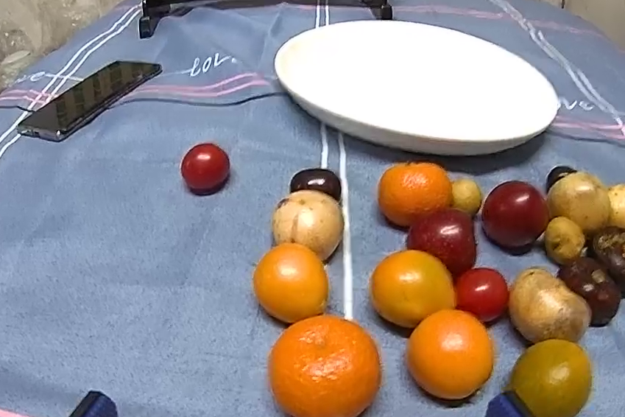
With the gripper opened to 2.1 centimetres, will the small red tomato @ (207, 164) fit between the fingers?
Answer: Nope.
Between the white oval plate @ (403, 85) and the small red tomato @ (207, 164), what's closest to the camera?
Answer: The small red tomato, by the look of it.
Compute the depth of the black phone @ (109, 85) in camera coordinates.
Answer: Its depth is about 41.3 centimetres.
